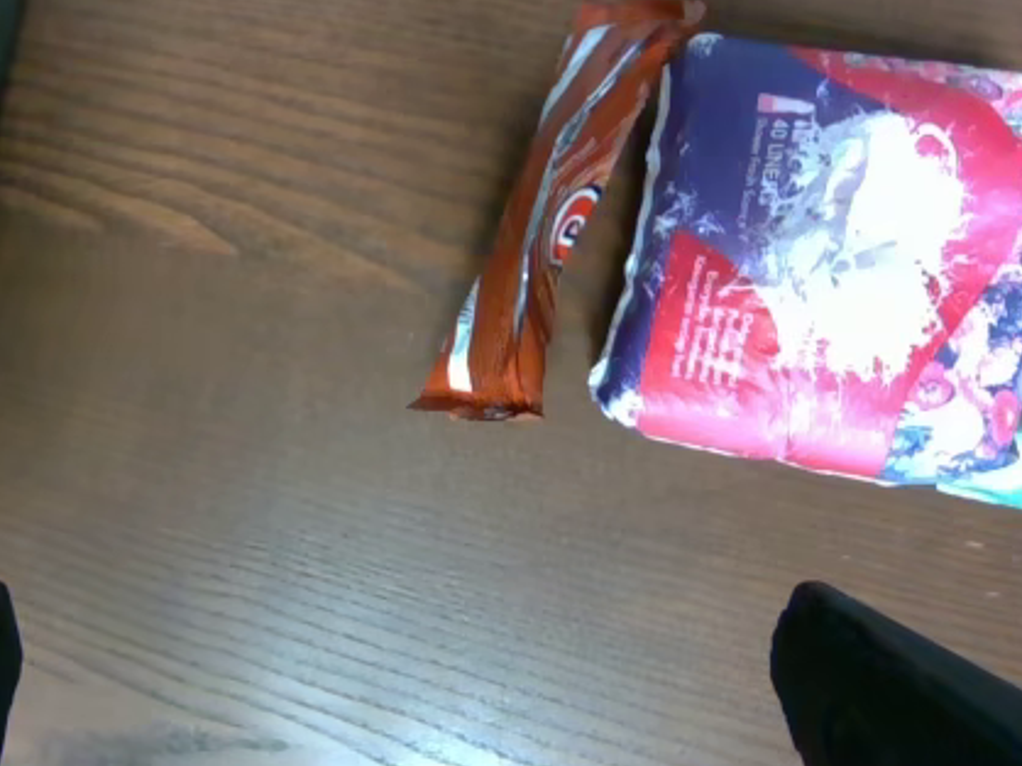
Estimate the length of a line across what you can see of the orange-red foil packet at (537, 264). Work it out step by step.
Real span ≈ 17.0 cm
Endpoints: (473, 416), (649, 2)
Span in the image = √((649 − 473)² + (416 − 2)²) = 450 px
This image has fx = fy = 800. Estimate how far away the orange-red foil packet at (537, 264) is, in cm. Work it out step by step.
Distance from the camera = focal length × real span / span in the image = 800 × 17.0 / 450 = 30.2 cm
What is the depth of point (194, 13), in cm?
34.1
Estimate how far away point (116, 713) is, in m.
0.317
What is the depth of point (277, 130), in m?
0.331
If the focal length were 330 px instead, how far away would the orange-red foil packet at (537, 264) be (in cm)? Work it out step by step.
Distance from the camera = focal length × real span / span in the image = 330 × 17.0 / 450 = 12.5 cm
